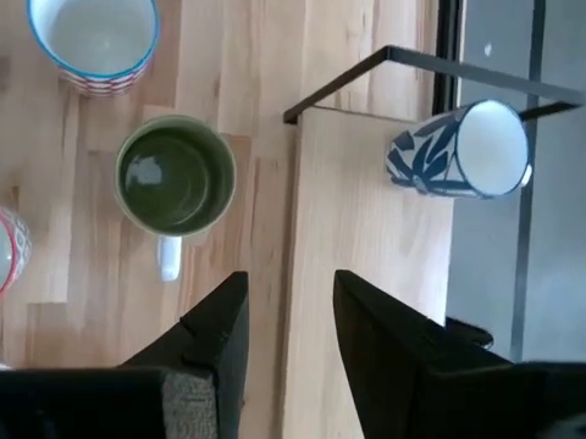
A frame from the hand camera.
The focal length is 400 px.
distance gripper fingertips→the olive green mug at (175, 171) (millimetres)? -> ~302 mm
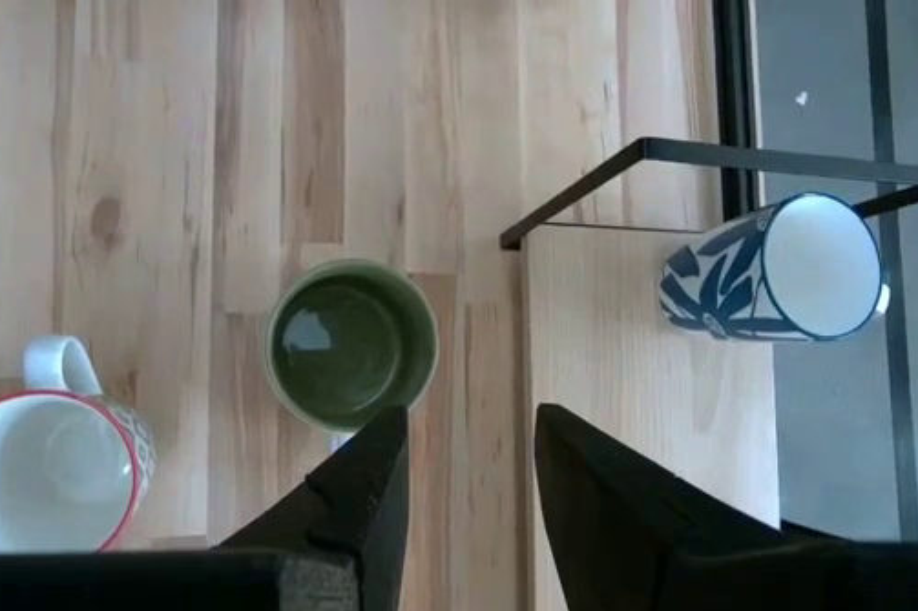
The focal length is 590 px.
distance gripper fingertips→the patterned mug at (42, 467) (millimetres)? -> ~345 mm
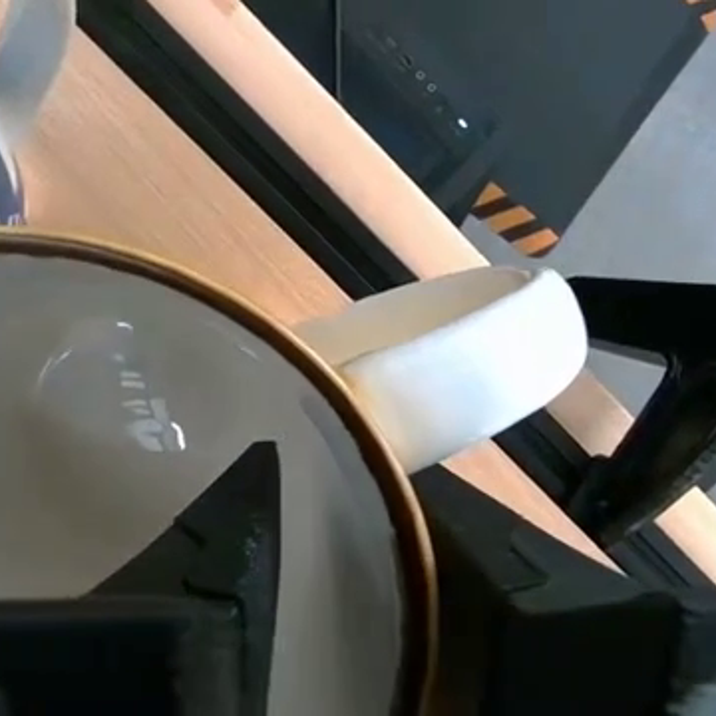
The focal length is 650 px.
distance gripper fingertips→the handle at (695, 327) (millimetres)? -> ~172 mm
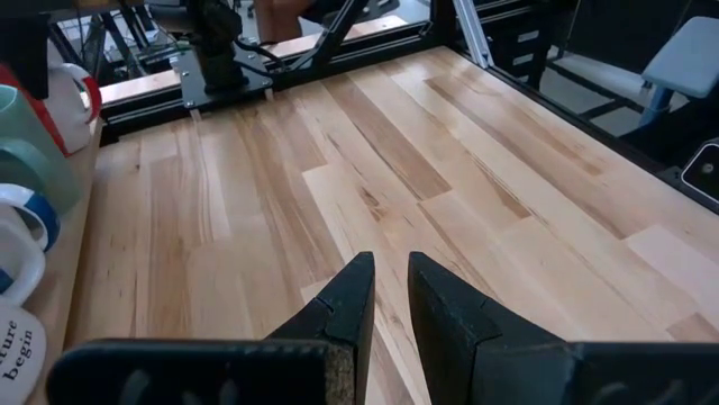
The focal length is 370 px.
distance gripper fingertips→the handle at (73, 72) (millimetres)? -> ~443 mm
